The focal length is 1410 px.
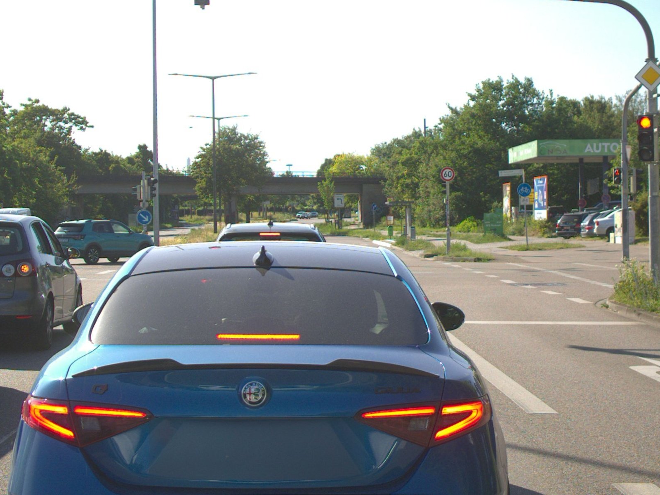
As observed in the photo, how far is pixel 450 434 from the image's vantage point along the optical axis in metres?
4.70

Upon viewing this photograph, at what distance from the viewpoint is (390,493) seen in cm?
460

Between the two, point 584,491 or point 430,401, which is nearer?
point 430,401

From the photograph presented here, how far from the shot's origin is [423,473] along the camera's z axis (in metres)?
4.64

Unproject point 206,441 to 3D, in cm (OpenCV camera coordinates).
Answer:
(-40, 63, 459)

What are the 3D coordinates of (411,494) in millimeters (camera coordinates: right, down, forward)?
(263, 794, 4583)

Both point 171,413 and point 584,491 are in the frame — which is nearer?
point 171,413

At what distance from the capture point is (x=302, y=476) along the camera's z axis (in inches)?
181

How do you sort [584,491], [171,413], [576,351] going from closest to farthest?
[171,413]
[584,491]
[576,351]

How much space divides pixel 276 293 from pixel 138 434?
2.57ft

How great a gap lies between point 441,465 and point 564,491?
372 centimetres

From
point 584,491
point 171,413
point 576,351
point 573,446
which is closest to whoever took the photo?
point 171,413

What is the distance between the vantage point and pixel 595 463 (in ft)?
29.7

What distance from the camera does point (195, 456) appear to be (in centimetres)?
458

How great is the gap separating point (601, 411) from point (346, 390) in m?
7.39

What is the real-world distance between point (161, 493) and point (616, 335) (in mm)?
15407

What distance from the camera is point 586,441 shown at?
1000 centimetres

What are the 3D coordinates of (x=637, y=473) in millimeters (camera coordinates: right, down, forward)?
(1879, 1374, 8656)

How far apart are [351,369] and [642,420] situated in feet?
22.5

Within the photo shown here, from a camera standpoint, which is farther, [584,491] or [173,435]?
[584,491]

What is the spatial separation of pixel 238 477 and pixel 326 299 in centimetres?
93

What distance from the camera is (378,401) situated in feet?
15.1

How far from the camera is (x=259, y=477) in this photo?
4587mm
